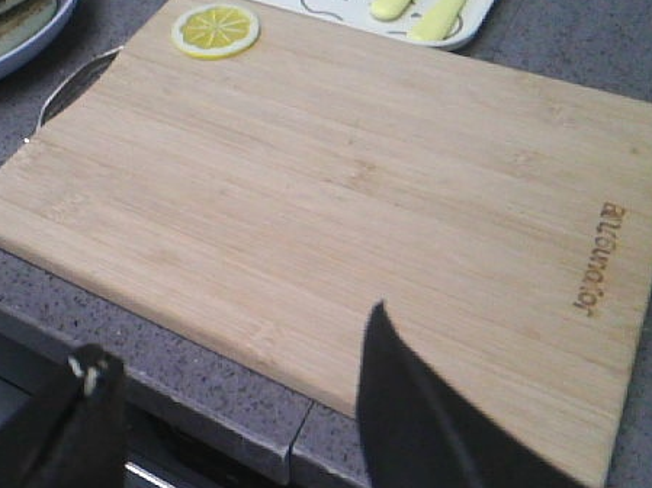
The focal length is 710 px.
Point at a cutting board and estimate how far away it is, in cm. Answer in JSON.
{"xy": [305, 179], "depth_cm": 38.5}
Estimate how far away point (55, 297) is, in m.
0.368
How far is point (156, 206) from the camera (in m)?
0.380
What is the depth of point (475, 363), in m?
0.309
